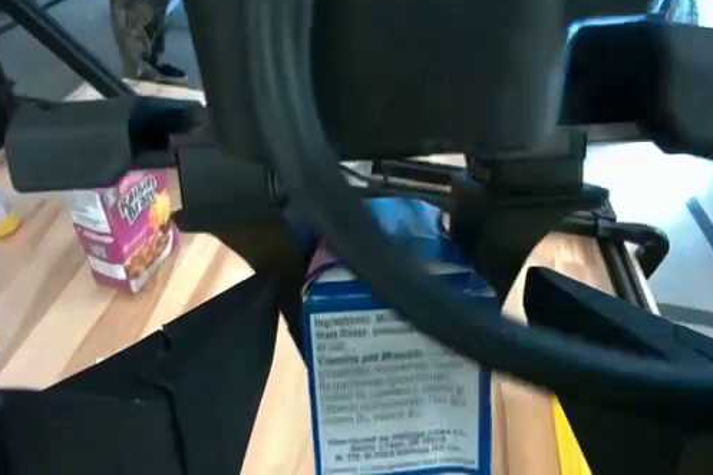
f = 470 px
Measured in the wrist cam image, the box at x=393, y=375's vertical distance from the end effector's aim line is 0.5 inches down.
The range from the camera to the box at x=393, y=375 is 4.0 inches.
